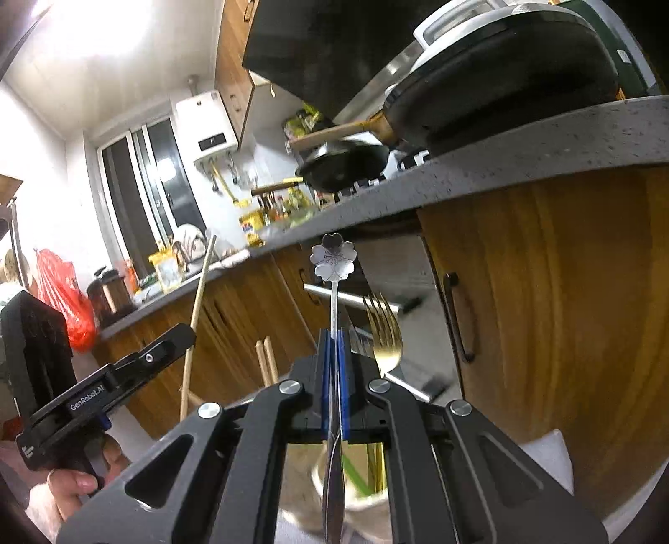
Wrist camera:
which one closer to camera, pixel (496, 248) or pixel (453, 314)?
pixel (496, 248)
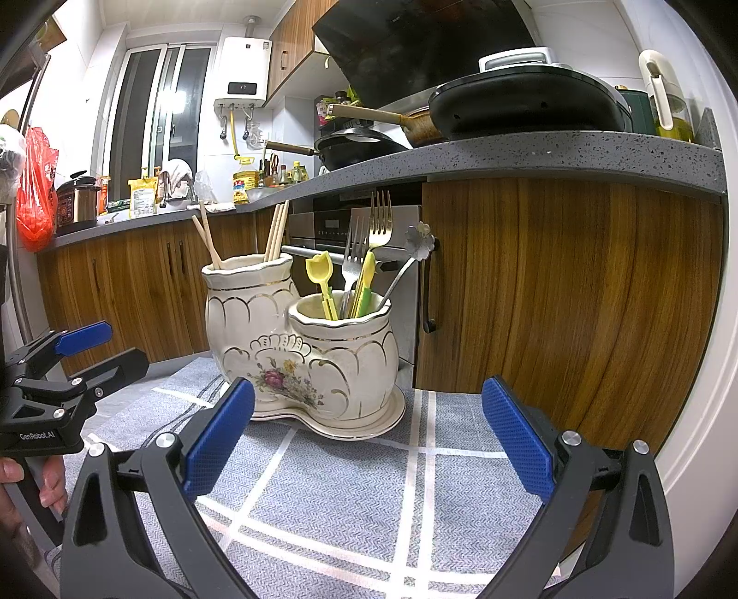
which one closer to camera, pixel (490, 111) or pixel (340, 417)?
pixel (340, 417)
